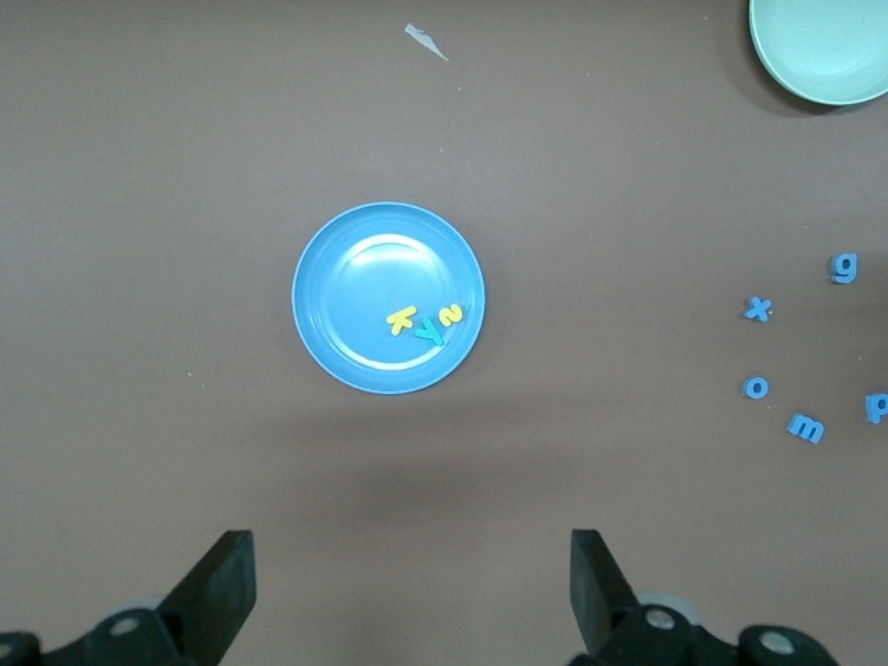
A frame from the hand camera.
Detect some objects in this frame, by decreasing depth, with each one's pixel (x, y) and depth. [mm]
blue letter: [802, 426], 607 mm
blue letter: [755, 387], 602 mm
blue letter: [844, 265], 593 mm
blue letter: [758, 307], 590 mm
blue plate: [389, 297], 572 mm
blue letter: [429, 332], 572 mm
yellow letter: [400, 319], 570 mm
yellow letter: [454, 314], 570 mm
blue plate: [826, 52], 568 mm

